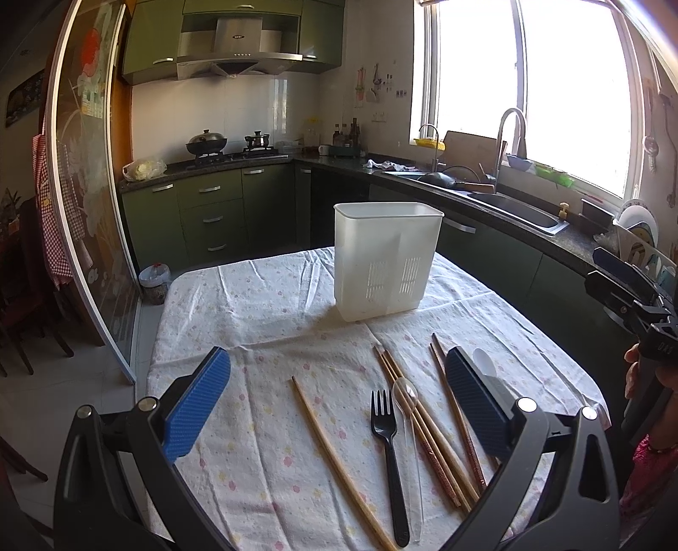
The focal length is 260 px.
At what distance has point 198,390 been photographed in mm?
80

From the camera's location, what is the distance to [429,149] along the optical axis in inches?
55.56

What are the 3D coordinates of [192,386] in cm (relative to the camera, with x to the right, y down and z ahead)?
(-5.2, 3.9, 7.8)

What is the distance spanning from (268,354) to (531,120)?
60.67 inches

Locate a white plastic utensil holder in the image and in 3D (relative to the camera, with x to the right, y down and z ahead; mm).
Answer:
(386, 259), at (64, -24, 334)

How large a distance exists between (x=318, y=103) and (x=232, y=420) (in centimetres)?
266.2

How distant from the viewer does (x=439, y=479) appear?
0.176 metres

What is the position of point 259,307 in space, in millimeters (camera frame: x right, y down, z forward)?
(-122, 47, 397)

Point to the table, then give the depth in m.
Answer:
(237, 305), 0.396 m

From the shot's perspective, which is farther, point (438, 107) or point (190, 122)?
point (190, 122)

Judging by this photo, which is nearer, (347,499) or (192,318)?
(347,499)

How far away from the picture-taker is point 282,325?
1.178ft

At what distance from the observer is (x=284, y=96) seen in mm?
1943

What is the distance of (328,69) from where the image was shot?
1811 millimetres

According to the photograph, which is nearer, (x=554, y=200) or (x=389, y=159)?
(x=554, y=200)

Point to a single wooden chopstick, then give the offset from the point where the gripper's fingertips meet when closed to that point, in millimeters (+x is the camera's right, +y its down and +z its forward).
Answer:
[336,462], offset (0, 134, 65)

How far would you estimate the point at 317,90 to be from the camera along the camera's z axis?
6.760 feet

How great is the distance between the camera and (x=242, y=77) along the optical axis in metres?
1.650

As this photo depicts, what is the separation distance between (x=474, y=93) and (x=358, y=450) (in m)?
1.723

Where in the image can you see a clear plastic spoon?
[409, 416]

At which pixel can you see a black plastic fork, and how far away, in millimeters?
(387, 441), 214 millimeters

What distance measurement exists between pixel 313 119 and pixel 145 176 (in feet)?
5.156

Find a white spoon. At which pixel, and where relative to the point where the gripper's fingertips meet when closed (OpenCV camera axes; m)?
(483,361), offset (0.196, 0.077, 0.166)
